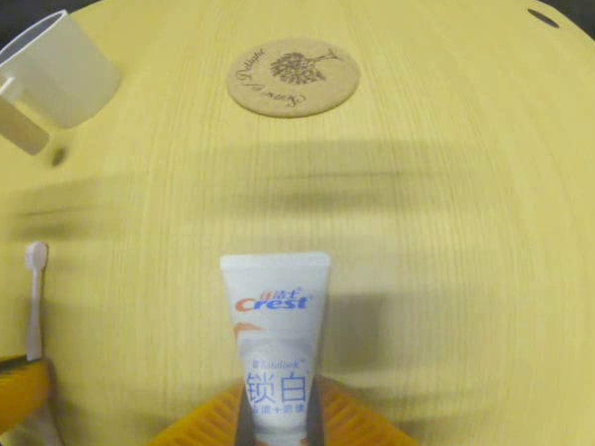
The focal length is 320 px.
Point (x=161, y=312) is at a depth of 0.15 meters.
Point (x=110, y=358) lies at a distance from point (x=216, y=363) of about 0.07 meters.
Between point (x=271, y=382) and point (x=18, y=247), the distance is 0.22 meters.
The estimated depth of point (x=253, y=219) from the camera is 0.17 meters.
